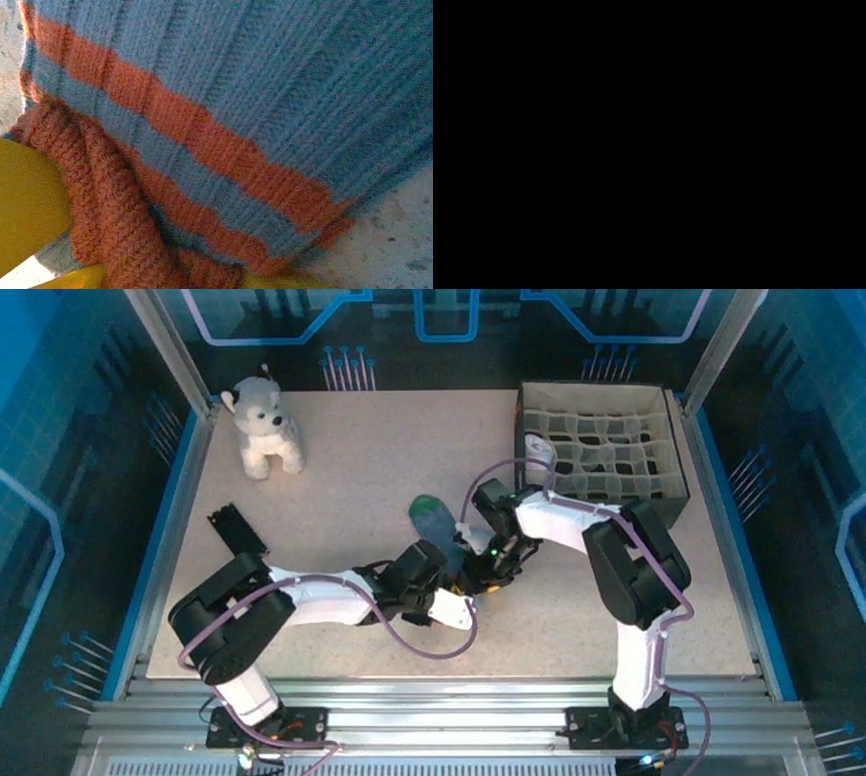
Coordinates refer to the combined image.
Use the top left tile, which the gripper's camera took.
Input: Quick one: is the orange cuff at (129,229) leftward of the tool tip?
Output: Yes.
